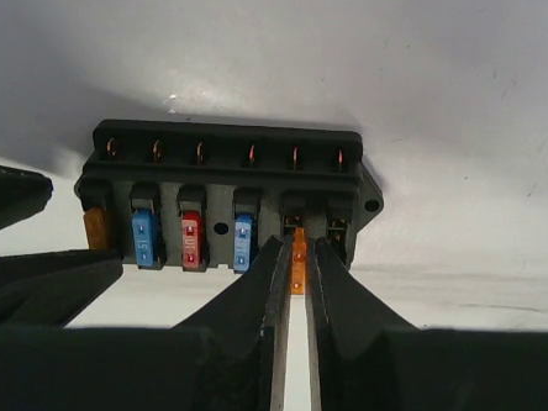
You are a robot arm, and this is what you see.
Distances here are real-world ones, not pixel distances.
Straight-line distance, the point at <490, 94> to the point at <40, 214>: 18.1 cm.
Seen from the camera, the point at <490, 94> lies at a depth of 16.1 cm.
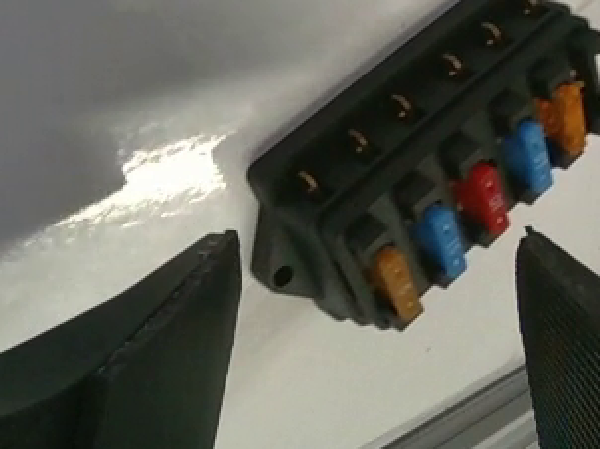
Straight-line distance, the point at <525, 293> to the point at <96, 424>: 8.2 cm.
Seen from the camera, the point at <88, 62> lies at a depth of 15.1 cm.
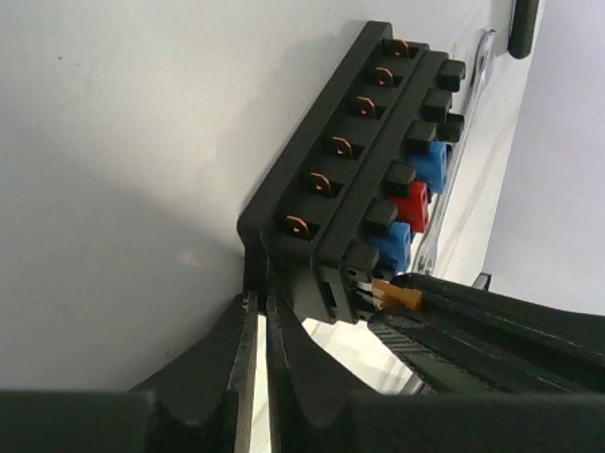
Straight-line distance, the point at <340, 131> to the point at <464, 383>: 7.7 cm.
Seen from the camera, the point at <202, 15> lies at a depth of 10.6 cm.
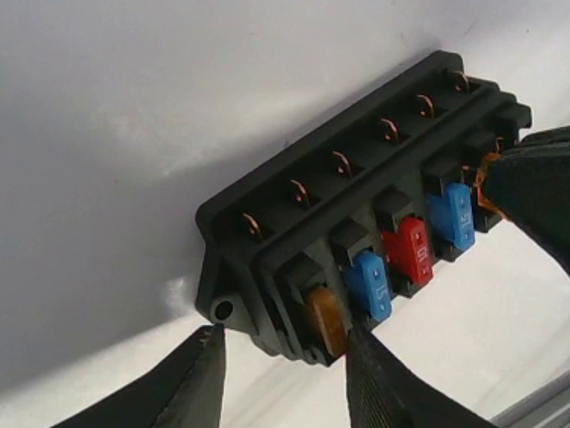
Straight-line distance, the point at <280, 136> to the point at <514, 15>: 10.0 cm.
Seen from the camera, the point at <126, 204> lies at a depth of 13.9 cm.
